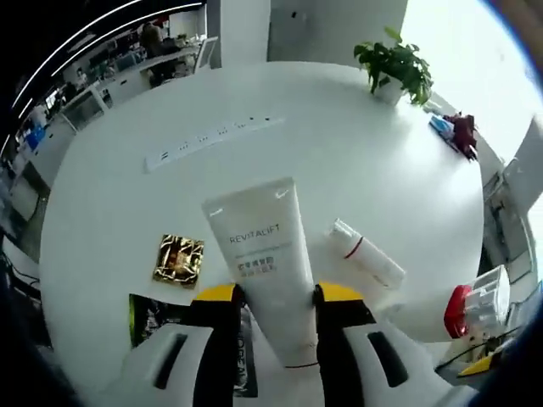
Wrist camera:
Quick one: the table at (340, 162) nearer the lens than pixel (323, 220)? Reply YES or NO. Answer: NO
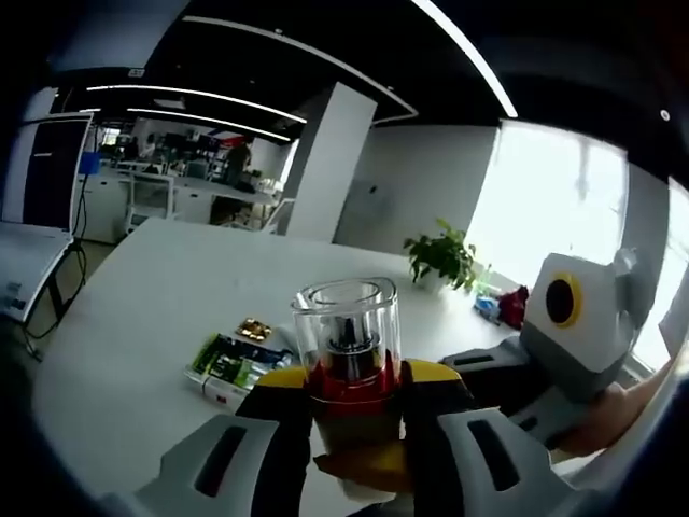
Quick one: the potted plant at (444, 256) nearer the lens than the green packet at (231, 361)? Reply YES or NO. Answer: NO
